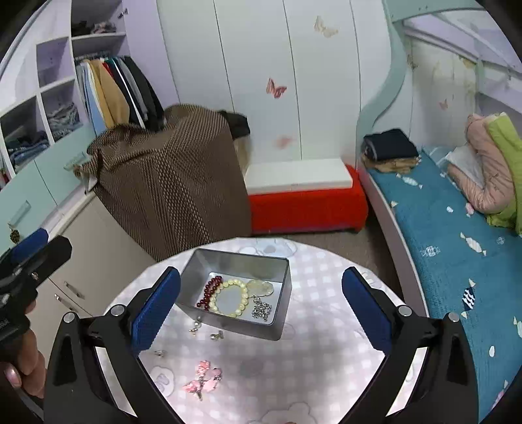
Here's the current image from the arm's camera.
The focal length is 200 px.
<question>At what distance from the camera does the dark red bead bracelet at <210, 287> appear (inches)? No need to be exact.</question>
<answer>The dark red bead bracelet at <210, 287> sits 12 inches from the camera.</answer>
